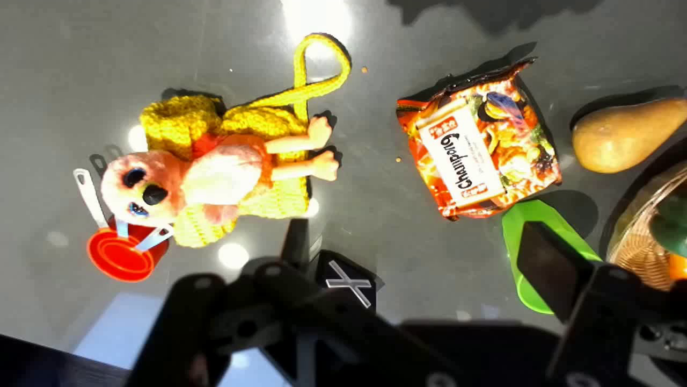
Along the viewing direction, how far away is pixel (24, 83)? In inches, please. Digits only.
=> 17.9
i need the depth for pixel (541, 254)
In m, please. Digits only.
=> 0.144
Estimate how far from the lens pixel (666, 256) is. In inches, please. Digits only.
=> 19.5
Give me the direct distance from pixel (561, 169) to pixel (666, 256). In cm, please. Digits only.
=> 19.3
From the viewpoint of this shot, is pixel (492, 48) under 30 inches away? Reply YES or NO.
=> YES
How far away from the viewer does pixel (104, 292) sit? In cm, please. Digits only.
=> 63.4
